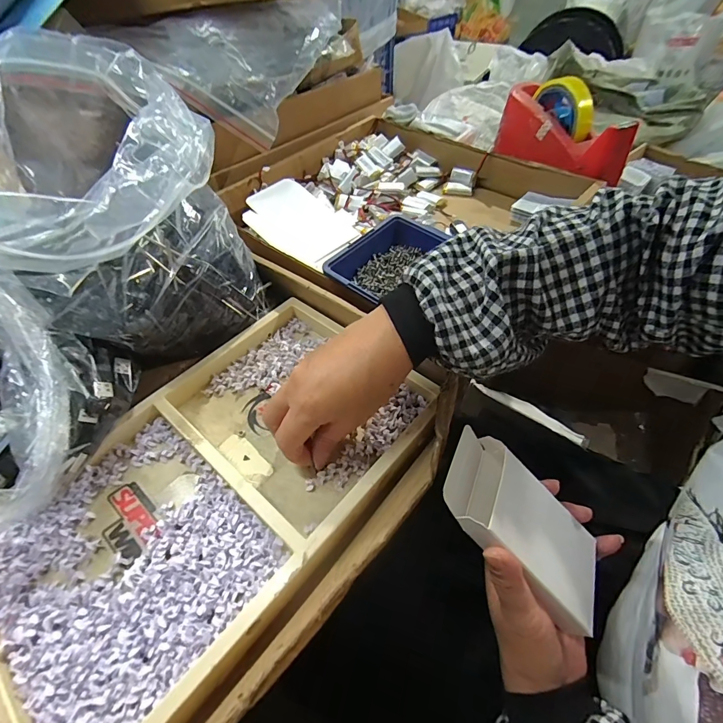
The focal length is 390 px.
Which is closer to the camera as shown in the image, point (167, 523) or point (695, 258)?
point (695, 258)

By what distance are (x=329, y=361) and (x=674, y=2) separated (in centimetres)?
276.3

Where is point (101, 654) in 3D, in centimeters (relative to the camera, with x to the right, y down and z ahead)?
(-14.9, 16.8, 22.1)

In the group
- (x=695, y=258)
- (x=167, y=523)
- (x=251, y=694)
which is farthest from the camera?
(x=167, y=523)

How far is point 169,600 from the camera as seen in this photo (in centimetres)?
24.0

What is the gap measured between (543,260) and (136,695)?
34.7 centimetres

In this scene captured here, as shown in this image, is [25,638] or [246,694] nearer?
[246,694]

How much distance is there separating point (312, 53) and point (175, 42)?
0.171 meters

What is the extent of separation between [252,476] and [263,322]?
0.153 meters

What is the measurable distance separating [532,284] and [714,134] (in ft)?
4.426

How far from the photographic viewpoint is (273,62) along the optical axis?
1.654 ft

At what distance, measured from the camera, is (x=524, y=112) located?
53.1cm

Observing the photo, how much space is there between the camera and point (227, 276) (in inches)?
13.94

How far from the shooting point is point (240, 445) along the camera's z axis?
31.7 centimetres

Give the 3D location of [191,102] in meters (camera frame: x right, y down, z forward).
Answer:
(-0.200, -0.306, 0.456)

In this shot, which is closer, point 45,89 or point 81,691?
point 81,691

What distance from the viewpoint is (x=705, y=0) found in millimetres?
1801

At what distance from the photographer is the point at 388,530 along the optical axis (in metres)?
0.250

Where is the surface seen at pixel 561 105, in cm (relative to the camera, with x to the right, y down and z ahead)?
(26.3, -33.7, 50.7)

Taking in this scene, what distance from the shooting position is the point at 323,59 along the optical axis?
0.554 metres

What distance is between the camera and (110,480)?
0.980ft

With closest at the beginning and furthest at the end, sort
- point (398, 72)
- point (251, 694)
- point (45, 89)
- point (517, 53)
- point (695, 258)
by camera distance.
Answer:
point (251, 694), point (695, 258), point (45, 89), point (517, 53), point (398, 72)

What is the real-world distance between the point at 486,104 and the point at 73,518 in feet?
4.794
